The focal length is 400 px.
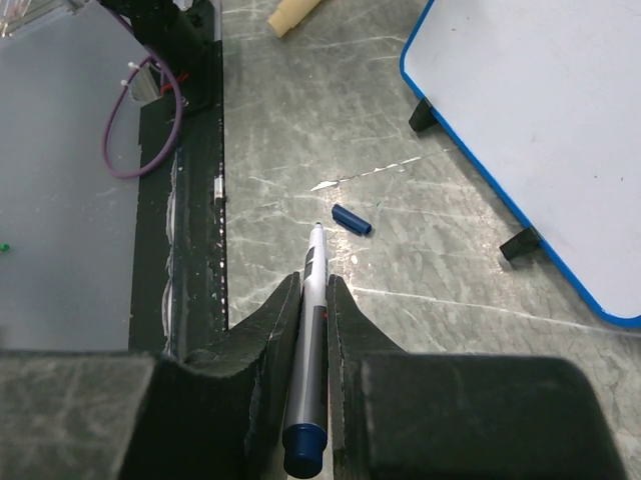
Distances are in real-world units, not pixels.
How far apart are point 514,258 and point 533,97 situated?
0.12 m

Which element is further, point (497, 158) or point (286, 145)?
point (286, 145)

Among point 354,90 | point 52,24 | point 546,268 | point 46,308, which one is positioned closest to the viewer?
point 546,268

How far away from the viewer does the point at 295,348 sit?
11.5 cm

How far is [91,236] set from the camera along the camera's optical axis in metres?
0.48

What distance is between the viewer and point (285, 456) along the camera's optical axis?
0.09 metres

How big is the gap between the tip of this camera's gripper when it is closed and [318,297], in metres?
0.01

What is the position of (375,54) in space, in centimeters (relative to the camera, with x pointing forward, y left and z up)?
(43.5, -5.2, 20.4)

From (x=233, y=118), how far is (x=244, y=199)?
0.385 feet

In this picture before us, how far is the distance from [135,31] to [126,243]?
24.5cm

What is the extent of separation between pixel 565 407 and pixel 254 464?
6.0cm

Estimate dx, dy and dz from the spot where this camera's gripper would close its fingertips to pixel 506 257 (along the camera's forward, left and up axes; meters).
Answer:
(0.151, -0.142, 0.004)

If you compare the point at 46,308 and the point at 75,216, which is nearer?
the point at 46,308

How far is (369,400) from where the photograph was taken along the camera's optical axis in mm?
33

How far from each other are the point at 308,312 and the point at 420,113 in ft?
0.93

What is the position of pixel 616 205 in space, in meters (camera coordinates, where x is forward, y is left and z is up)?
(0.246, -0.182, 0.021)

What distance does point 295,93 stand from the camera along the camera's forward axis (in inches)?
17.95

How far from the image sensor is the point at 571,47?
256 millimetres

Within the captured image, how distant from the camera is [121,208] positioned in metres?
0.48

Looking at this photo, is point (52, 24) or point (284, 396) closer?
point (284, 396)

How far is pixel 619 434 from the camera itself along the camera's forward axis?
10.01 inches

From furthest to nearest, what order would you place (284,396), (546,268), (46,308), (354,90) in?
1. (46,308)
2. (354,90)
3. (546,268)
4. (284,396)

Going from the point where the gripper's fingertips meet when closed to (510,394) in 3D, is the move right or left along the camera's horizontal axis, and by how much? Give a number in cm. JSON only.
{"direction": "right", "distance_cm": 2.0}

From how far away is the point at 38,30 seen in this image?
731 millimetres

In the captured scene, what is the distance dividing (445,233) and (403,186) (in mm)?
61

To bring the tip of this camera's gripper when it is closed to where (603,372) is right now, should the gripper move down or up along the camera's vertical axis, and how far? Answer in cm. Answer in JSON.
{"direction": "down", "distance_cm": 7.4}

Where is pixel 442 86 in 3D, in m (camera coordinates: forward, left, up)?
(0.346, -0.101, 0.134)
